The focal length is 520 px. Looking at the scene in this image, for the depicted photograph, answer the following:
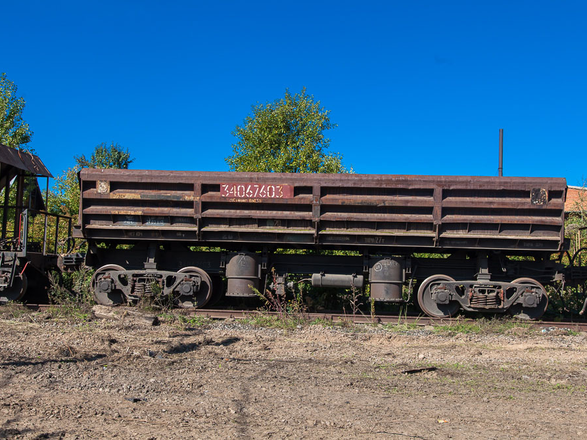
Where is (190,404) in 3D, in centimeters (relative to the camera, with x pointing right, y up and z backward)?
(-93, -166, -468)

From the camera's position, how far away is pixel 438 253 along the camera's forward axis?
1020cm

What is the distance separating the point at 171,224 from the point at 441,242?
16.7 feet

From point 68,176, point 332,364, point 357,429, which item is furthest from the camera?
point 68,176

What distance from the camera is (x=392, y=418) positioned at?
4385mm

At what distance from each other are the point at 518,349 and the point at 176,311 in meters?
5.94

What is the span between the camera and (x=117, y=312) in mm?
9185

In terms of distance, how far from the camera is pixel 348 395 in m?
5.05

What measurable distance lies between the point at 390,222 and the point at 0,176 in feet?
27.6

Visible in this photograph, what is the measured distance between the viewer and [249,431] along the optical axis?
159 inches

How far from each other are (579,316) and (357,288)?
4.77 metres

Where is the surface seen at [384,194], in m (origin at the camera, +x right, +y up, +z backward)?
(1.69, 0.48, -9.59)

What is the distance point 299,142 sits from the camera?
25.9 metres

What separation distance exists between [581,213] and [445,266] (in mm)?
8990

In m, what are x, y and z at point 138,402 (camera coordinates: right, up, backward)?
(-1.40, -1.66, -4.72)

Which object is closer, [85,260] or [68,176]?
[85,260]

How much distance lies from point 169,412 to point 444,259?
276 inches

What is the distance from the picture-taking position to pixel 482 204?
31.0ft

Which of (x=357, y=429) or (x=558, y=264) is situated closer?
(x=357, y=429)

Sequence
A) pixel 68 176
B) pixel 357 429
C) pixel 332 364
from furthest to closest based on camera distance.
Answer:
pixel 68 176, pixel 332 364, pixel 357 429

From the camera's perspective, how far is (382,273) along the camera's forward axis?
9.88 metres

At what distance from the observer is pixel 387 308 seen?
11.1m

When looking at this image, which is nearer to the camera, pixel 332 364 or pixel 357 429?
pixel 357 429
